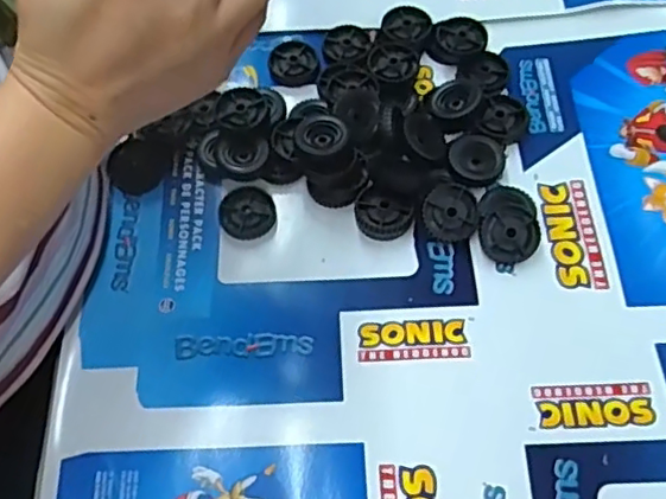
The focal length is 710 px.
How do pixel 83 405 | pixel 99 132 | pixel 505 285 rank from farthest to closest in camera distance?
pixel 505 285
pixel 83 405
pixel 99 132

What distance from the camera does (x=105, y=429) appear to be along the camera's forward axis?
48.0 cm

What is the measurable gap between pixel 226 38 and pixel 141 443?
29.8 centimetres

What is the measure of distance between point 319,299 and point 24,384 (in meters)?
0.22

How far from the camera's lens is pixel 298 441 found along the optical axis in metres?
0.48

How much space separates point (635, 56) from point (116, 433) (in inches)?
20.59

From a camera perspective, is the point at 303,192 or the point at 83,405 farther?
the point at 303,192

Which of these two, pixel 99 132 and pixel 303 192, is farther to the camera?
pixel 303 192

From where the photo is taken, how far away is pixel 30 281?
453 mm

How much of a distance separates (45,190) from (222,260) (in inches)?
10.00

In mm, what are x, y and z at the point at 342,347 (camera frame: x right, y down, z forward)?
(7, 71, 508)

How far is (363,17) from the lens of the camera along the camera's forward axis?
2.160ft

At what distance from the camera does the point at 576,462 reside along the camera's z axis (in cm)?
46.3

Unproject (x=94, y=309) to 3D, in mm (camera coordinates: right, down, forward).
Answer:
(-179, 45, 524)

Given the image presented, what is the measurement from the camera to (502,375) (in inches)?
19.46

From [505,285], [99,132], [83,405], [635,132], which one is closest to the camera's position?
[99,132]

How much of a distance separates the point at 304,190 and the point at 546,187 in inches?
7.61

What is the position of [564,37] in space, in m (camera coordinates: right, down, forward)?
(0.205, -0.188, 0.637)

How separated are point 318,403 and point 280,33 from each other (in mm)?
345

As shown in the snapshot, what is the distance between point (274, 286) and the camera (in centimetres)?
53.3

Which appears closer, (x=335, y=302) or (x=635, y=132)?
(x=335, y=302)

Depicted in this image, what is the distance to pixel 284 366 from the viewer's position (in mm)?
503

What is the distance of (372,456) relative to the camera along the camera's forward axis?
1.543 ft
